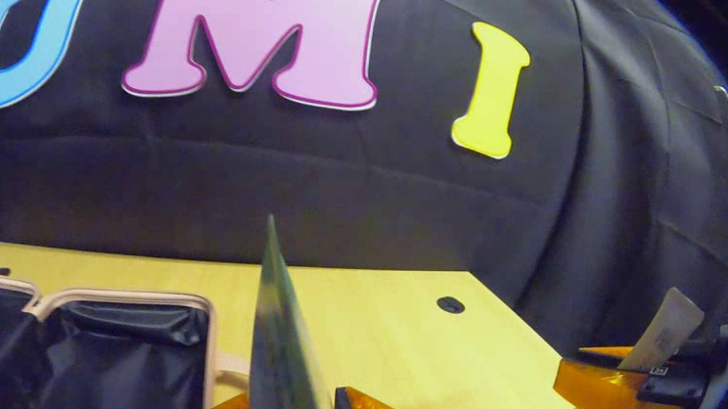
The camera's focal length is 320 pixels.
From the viewpoint of this photo, pixel (361, 244) is 569 millimetres away.
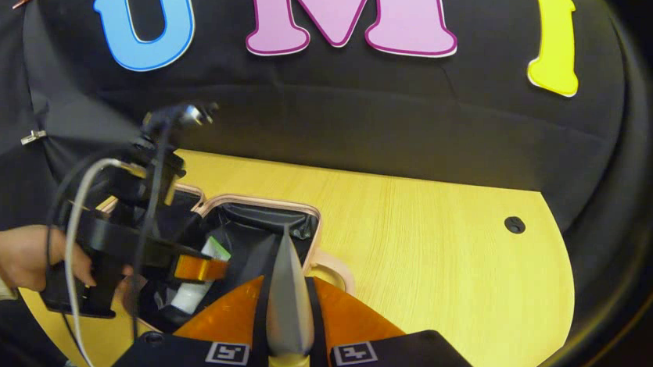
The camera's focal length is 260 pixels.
From the viewpoint of this photo, the yellow wooden table seen at (448, 255) is 390 millimetres away.
